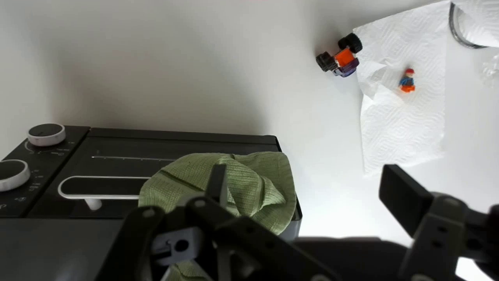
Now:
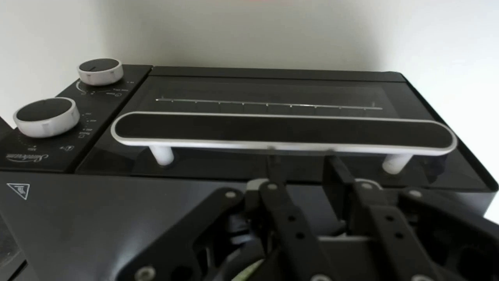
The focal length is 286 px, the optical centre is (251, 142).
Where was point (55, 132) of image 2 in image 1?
[11, 188]
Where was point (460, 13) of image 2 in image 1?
[312, 98]
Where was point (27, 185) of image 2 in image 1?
out of view
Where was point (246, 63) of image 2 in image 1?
[168, 125]
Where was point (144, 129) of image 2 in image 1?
[81, 188]
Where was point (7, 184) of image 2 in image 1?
out of view
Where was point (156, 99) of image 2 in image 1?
[92, 156]
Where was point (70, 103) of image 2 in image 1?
[23, 165]
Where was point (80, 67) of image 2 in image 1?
[29, 131]
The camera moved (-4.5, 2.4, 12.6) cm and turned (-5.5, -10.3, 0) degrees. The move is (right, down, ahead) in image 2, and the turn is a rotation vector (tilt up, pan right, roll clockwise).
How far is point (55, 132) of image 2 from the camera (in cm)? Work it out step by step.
Same point in image 1: (11, 188)
Lens distortion: small
With the camera's turn undone = (11, 188) rotated by (5.5, 10.3, 0) degrees = (90, 156)
Shift in x = 90 - 55 = 35 px
Pixels from centre = 90 - 251 = -161 px
Depth = (focal length * move right - pixels from centre * move ahead) / shift = (286 * (-4.5) - (-161) * 12.6) / 35 = (-1287 - (-2028.6)) / 35 = 741.6 / 35 = 21.2 cm
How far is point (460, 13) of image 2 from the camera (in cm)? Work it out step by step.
Same point in image 1: (312, 98)
Lens distortion: small
With the camera's turn undone = (312, 98) rotated by (5.5, 10.3, 0) degrees = (370, 66)
Shift in x = 370 - 460 = -90 px
Pixels from centre = 370 - 251 = 119 px
Depth = (focal length * move right - pixels from centre * move ahead) / shift = (286 * (-4.5) - 119 * 12.6) / (-90) = (-1287 - 1499.4) / (-90) = -2786.4 / (-90) = 31.0 cm
